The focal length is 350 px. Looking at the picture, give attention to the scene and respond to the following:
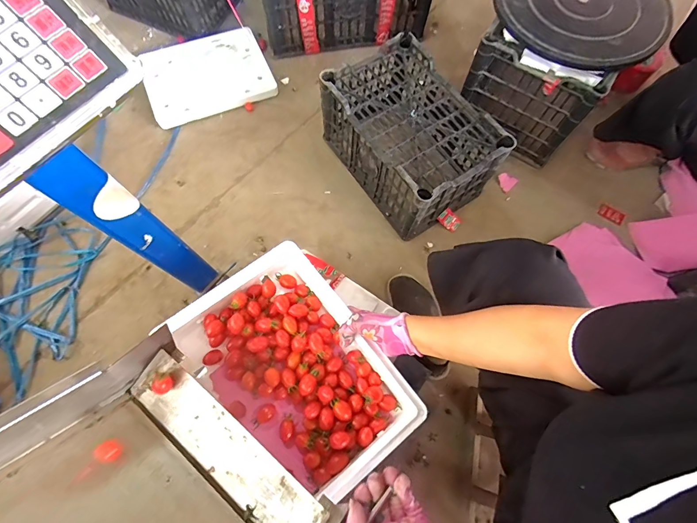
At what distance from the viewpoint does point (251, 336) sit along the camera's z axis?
551 millimetres

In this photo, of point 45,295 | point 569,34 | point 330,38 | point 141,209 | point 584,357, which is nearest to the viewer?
point 584,357

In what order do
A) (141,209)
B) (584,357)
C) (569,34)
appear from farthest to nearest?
(569,34), (141,209), (584,357)

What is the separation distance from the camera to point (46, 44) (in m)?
0.278

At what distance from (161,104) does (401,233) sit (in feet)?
2.471

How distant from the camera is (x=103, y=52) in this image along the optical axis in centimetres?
29.7

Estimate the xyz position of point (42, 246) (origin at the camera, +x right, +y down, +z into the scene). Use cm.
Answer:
(-74.3, -3.7, 86.0)

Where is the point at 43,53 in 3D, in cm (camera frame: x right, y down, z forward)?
(-23.9, -16.3, 27.7)

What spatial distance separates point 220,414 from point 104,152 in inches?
33.73

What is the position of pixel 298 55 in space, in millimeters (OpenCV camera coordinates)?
(-150, -624, 1071)

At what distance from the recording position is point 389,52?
0.850 metres

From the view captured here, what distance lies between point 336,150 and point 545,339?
752mm

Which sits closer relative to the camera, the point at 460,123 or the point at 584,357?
the point at 584,357

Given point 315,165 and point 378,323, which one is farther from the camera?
point 315,165

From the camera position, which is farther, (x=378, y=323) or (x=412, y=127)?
(x=412, y=127)

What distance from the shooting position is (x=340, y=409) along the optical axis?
512 mm

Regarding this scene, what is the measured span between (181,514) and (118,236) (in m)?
0.357

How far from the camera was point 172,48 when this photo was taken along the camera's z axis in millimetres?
1040

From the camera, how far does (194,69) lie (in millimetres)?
1030

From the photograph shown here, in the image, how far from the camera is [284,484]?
421 millimetres

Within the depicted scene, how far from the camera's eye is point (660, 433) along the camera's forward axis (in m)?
0.227

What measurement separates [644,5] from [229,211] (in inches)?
40.96

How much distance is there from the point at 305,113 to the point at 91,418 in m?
0.870
